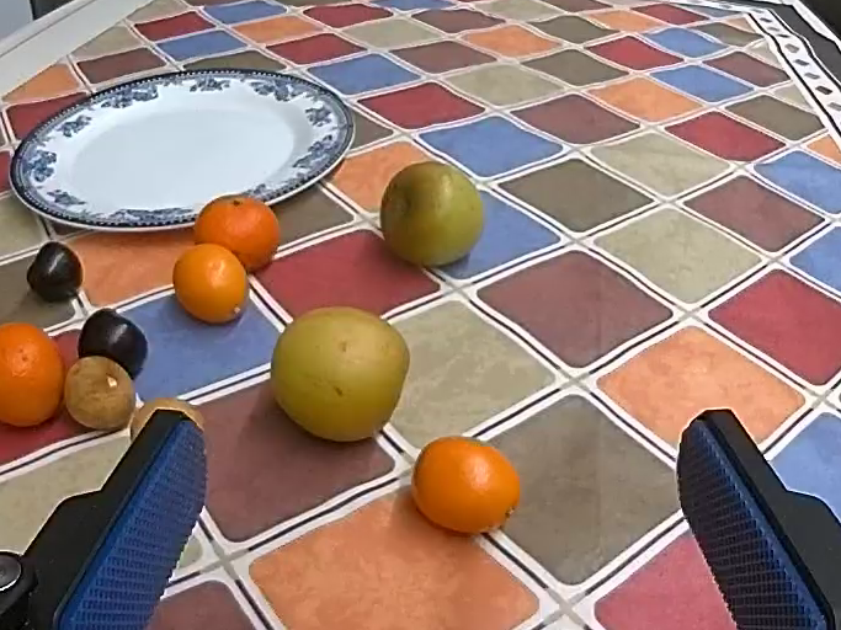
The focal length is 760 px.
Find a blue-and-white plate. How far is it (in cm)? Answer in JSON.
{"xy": [139, 155], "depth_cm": 44.8}
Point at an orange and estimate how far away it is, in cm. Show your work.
Pixel: (462, 482)
Opposite edges: (414, 469), (517, 503)
Apparent span = √((517 - 414)² + (503 - 469)²) = 108 px
Actual span ≈ 3.4 cm
Distance = focal length × actual span / apparent span = 760 × 3.4 / 108 = 23.9 cm
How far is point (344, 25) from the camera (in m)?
0.686
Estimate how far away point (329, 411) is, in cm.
24.3
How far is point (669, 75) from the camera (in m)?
0.606
